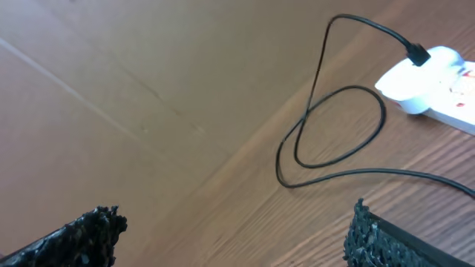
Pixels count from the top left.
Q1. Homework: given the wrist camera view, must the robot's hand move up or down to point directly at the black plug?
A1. up

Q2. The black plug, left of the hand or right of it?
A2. right

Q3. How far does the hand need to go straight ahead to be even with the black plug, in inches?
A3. 7.0 inches

